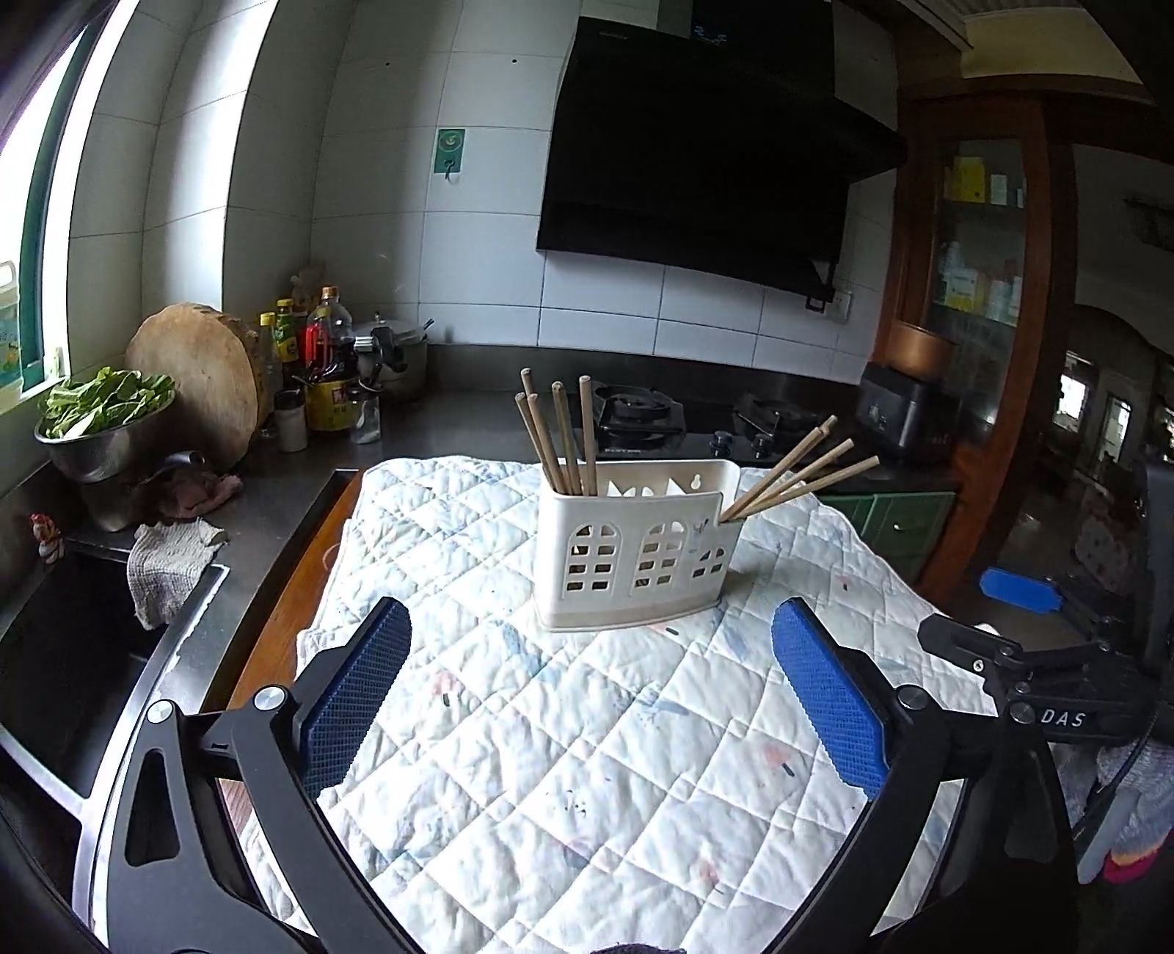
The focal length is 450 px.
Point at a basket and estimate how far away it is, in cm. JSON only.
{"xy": [642, 555], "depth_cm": 38.0}
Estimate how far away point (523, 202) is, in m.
1.00
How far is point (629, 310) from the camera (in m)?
1.18
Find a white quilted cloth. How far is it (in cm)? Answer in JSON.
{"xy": [540, 789], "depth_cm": 25.0}
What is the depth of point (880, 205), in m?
1.12
